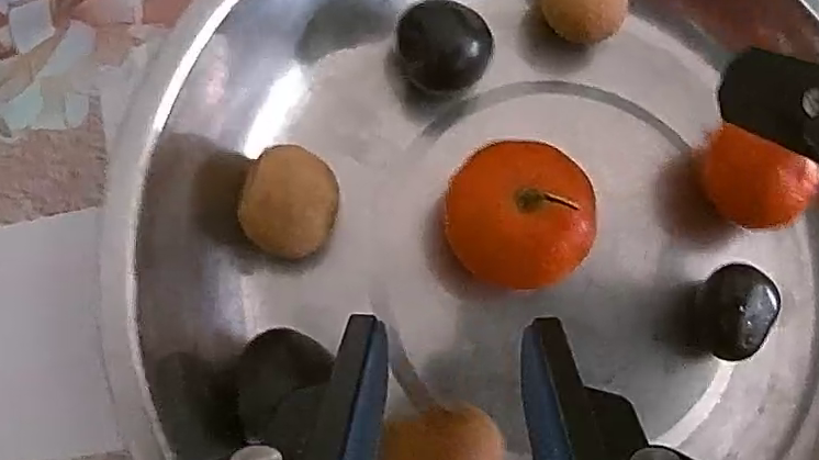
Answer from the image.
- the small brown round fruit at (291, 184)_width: 23 mm
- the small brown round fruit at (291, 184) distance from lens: 152 mm
